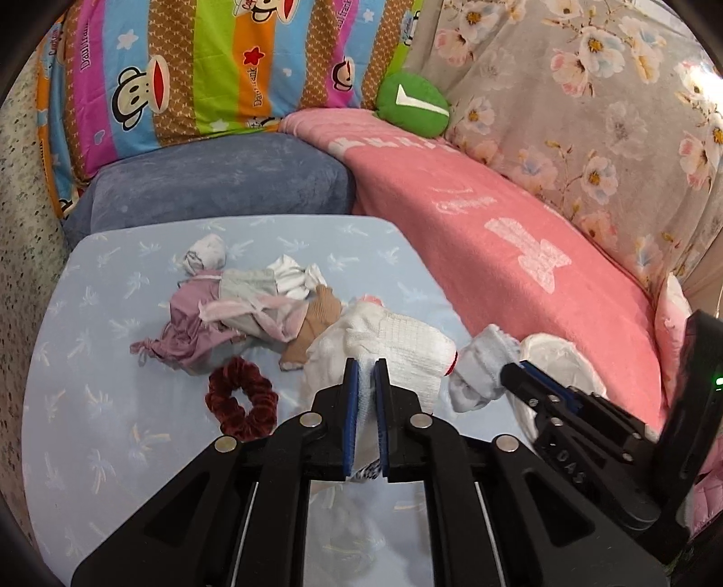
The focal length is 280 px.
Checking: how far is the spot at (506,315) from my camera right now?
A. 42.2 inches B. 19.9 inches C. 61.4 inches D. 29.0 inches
B.
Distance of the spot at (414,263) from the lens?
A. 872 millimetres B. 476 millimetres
B.
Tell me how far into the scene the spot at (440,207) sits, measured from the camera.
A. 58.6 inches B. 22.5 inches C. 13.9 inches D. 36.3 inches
B.
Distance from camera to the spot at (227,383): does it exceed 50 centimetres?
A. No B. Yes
A.
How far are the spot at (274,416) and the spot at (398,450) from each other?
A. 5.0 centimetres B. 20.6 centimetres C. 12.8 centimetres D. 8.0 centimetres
B.
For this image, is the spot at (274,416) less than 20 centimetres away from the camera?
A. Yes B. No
B.
